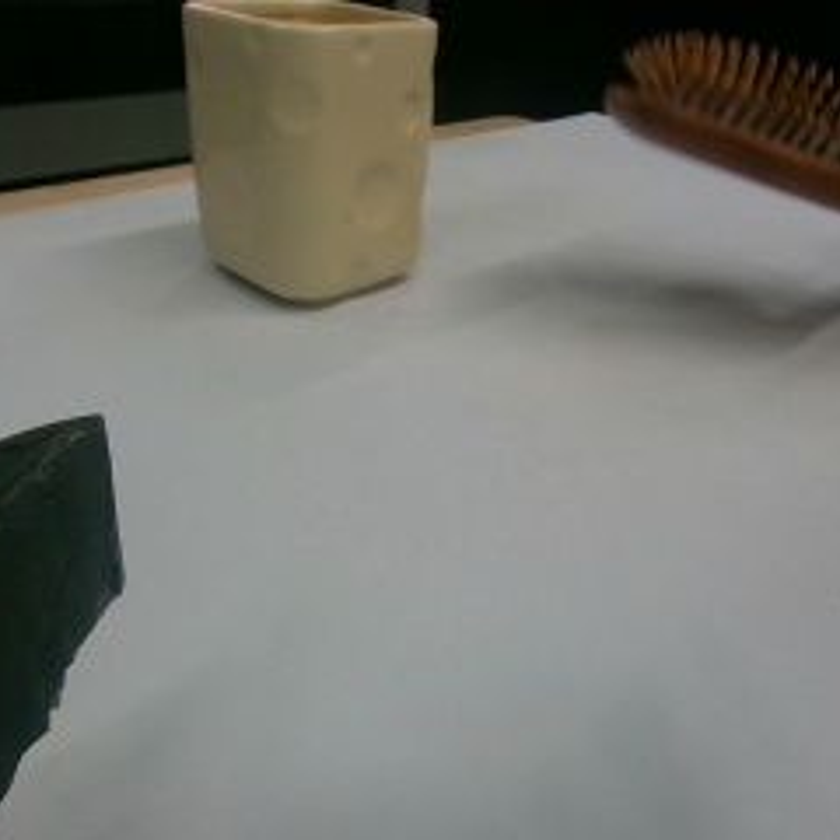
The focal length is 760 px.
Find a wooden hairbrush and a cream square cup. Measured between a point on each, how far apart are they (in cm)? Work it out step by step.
Wooden hairbrush: pixel (743, 106), depth ≈ 29.6 cm
Cream square cup: pixel (309, 68), depth ≈ 27.1 cm
Difference in the image plane ≈ 16.7 cm
Depth difference = 29.6 − 27.1 = 2.5 cm
Distance = √(difference in the image plane² + depth difference²) = √(16.7² + 2.5²) = 16.9 cm
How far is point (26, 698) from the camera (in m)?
0.073
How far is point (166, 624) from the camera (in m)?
0.179
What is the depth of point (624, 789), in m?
0.153
